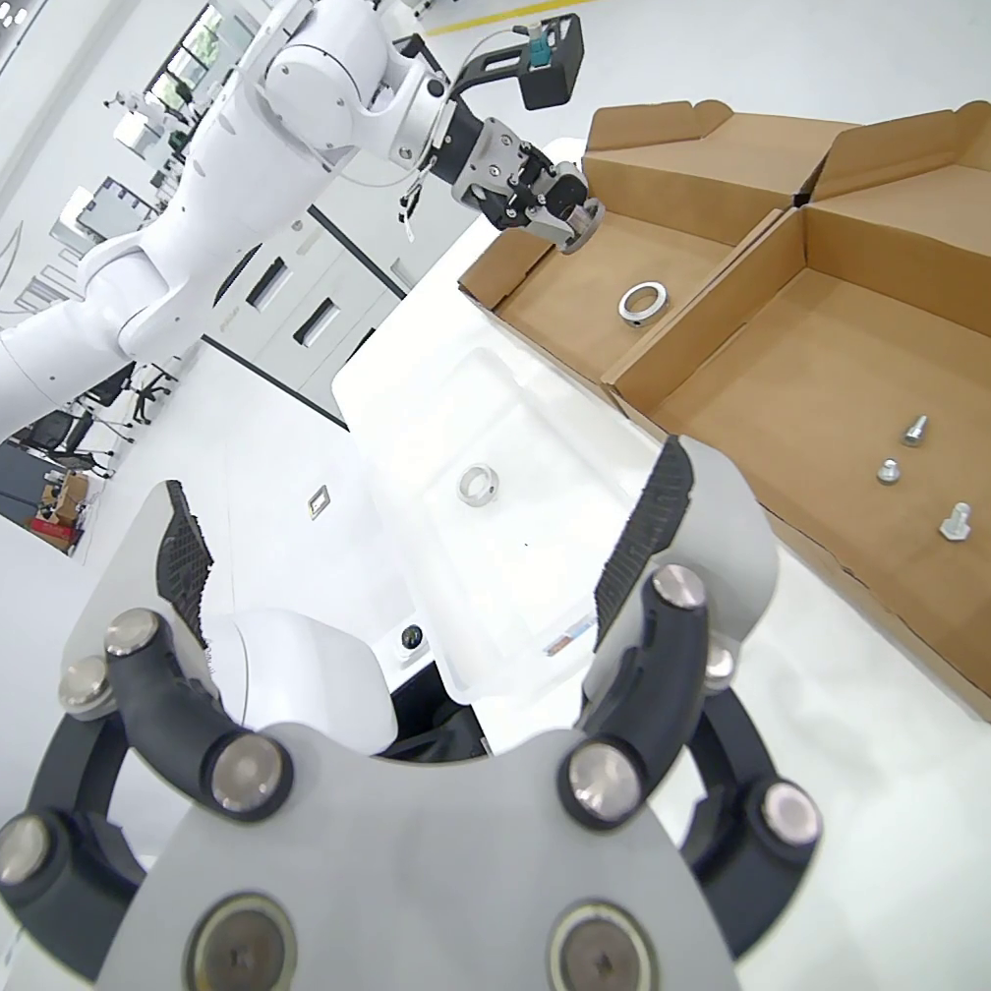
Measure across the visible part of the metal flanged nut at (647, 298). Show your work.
True size ≈ 5.6 cm
Opposite edges: (621, 317), (663, 287)
Size in the image = √((663 − 621)² + (317 − 287)²) = 52 px
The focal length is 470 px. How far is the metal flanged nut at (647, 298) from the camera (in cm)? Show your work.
Distance from the camera = focal length × true size / size in the image = 470 × 5.6 / 52 = 50.6 cm
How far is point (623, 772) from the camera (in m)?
0.05
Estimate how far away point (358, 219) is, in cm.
98.7
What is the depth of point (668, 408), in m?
0.43
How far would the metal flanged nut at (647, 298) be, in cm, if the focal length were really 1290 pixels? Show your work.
Distance from the camera = focal length × true size / size in the image = 1290 × 5.6 / 52 = 138.9 cm
